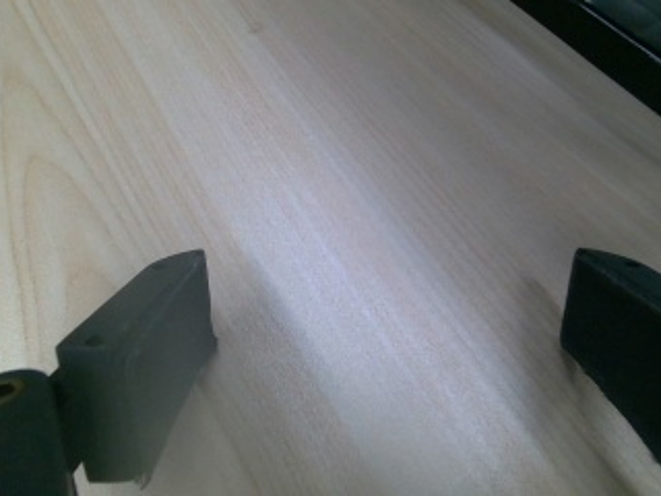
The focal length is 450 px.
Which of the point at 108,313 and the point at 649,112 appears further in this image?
the point at 649,112

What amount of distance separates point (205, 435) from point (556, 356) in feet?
0.26

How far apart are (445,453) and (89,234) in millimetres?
102

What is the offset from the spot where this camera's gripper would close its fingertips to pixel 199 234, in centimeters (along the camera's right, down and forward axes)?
(-4.7, -1.0, 0.6)

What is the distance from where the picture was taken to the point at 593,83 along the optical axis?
13.7 cm

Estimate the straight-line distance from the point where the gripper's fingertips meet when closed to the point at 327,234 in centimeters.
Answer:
1.7

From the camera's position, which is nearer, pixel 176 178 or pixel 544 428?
pixel 544 428

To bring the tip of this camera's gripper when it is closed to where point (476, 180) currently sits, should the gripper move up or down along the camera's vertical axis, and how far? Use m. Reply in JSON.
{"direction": "up", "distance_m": 0.025}

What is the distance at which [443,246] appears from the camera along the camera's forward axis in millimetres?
113

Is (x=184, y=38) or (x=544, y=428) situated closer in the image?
(x=544, y=428)

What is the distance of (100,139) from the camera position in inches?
5.36

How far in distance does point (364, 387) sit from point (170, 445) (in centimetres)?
4.2

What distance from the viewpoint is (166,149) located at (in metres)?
0.13

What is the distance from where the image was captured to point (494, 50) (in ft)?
0.48

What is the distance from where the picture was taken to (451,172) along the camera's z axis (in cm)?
12.3

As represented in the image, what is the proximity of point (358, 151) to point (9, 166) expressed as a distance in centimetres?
10.2

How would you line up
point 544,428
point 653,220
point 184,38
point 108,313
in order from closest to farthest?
point 108,313
point 544,428
point 653,220
point 184,38

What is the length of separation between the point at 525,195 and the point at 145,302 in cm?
9.7

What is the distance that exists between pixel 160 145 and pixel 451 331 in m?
0.10

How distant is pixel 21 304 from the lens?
0.365ft

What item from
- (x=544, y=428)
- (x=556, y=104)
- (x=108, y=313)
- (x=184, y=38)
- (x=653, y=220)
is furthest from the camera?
(x=184, y=38)

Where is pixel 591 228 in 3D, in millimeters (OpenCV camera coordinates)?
(67, -5, 113)

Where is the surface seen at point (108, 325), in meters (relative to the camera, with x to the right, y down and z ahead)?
(-0.030, 0.011, 0.062)

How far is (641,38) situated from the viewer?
12.8 cm

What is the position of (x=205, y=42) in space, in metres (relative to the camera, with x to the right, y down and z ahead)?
(-0.043, -0.071, 0.156)

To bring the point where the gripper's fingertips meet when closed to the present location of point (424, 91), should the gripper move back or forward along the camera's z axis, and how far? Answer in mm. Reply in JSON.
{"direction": "forward", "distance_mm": 27}

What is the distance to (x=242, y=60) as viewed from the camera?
150 mm
